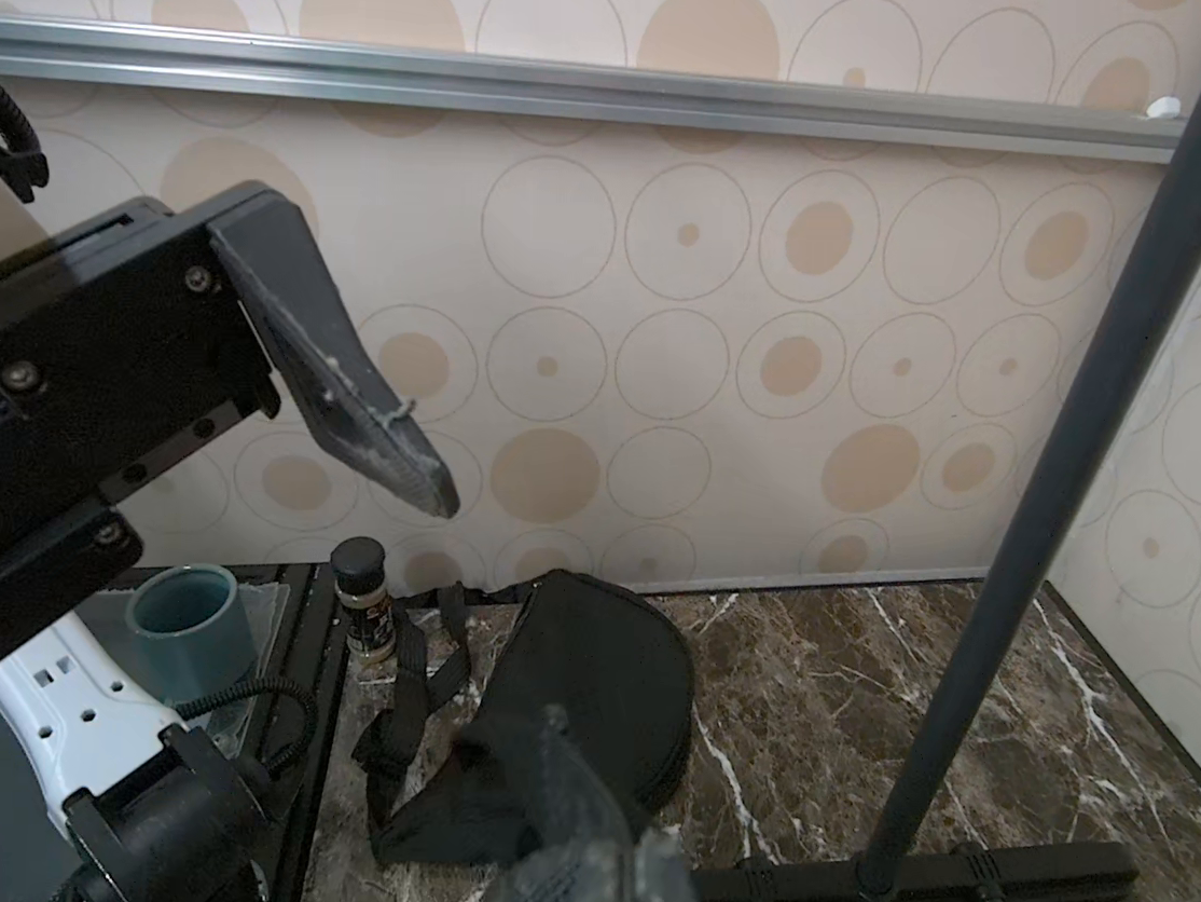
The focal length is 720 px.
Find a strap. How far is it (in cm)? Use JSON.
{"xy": [392, 735], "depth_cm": 51.8}
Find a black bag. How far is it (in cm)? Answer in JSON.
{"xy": [594, 654], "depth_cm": 62.5}
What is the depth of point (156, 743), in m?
0.38
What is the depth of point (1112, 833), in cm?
56.1
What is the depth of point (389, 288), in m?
0.57
